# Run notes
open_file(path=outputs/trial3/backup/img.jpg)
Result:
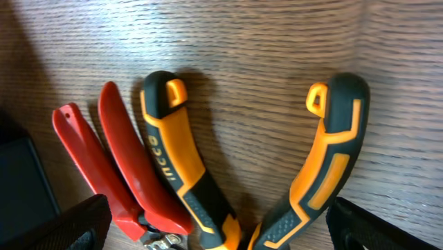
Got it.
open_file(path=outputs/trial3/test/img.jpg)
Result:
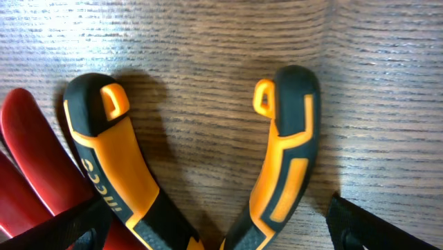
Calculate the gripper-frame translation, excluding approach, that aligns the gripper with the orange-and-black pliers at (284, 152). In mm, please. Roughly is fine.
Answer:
I'd say 20 mm right and 35 mm up.
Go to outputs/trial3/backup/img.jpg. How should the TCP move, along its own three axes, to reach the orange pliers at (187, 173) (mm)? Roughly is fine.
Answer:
14 mm left, 10 mm up and 10 mm forward, relative to the hand.
